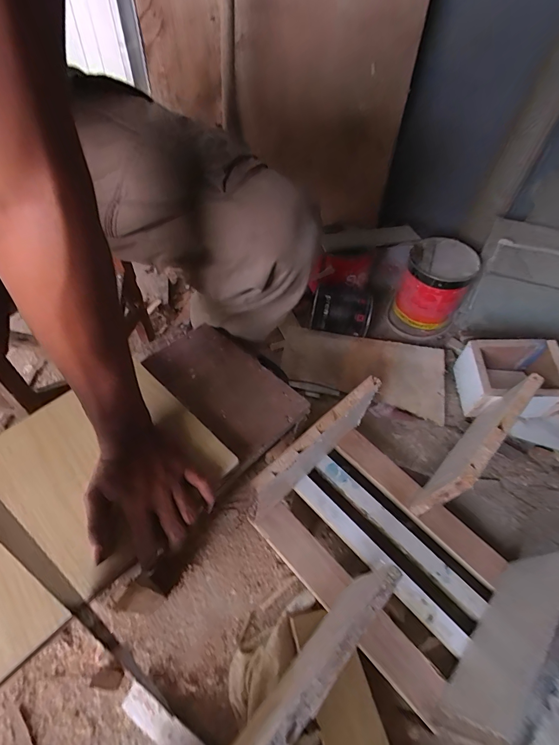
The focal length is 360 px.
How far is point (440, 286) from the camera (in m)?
0.787
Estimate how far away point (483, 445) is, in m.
0.577
